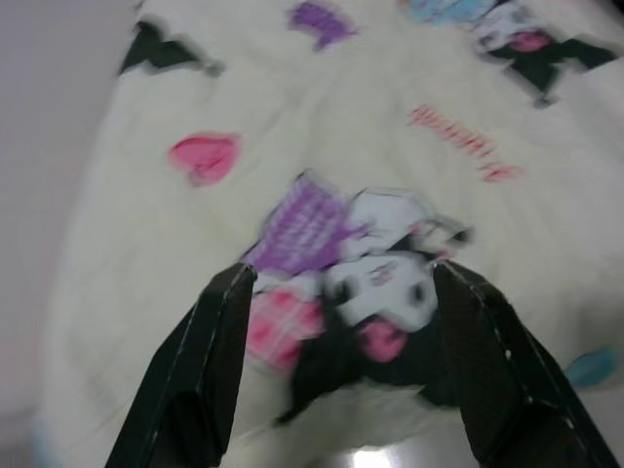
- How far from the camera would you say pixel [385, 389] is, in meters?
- I'd say 0.330 m.
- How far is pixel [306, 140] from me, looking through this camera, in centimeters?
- Pixel [306, 140] sits about 42.8 cm away.
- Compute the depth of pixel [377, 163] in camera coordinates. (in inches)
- 16.1 in or so.
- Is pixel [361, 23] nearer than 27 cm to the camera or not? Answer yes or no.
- no
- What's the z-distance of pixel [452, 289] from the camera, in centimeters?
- The depth is 10.2 cm.
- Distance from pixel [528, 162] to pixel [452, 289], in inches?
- I'd say 14.6 in.
